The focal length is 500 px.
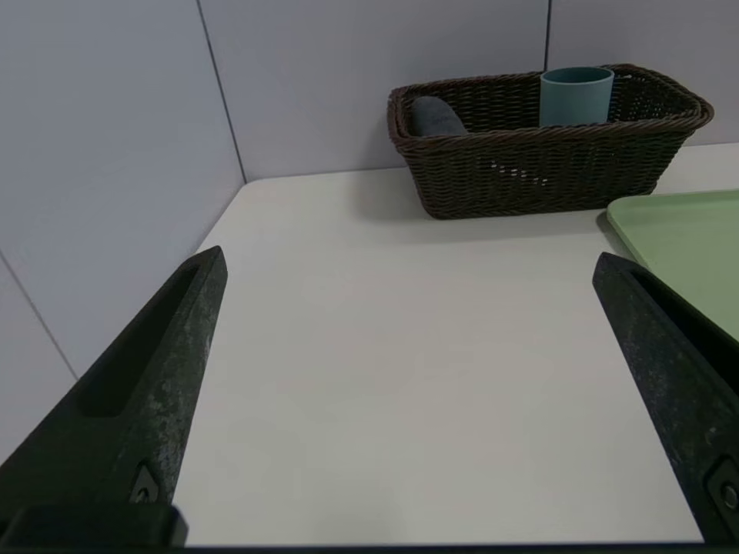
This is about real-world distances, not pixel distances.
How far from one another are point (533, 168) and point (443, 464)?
0.30m

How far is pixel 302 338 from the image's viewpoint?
1.273ft

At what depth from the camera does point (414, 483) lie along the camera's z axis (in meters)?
0.27

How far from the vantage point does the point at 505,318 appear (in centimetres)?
37.7

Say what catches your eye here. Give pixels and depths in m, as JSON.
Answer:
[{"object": "upright teal cup", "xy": [575, 95], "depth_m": 0.489}, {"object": "dark brown basket", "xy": [544, 165], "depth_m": 0.465}]

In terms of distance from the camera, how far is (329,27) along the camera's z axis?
22.87 inches

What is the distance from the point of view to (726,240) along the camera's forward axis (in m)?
0.42

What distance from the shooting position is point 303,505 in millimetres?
266

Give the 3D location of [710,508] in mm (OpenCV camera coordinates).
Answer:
(58, 39, 82)

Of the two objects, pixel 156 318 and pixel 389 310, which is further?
pixel 389 310

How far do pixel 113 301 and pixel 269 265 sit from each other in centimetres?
14.4

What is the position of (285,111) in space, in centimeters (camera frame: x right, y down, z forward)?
(-10.8, -21.2, 63.8)

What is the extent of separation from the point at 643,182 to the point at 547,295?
18.7cm

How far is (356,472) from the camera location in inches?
11.00

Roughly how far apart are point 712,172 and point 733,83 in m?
0.13

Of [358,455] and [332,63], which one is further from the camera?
[332,63]

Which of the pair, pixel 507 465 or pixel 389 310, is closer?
pixel 507 465

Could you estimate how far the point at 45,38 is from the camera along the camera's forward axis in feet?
1.09
